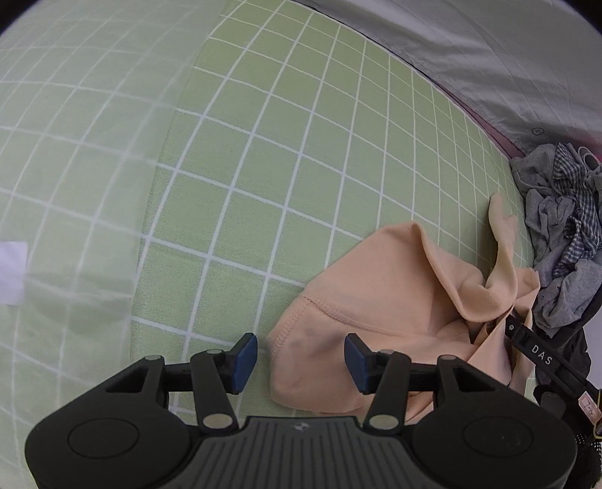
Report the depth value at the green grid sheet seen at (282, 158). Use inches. I'd say 7.4 in.
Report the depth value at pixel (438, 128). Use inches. I'd say 11.2 in.
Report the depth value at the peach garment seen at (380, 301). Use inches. I'd say 7.4 in.
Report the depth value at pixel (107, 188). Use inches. I'd say 5.3 in.
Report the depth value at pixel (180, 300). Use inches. I'd say 5.9 in.
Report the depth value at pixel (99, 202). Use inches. I'd say 5.2 in.
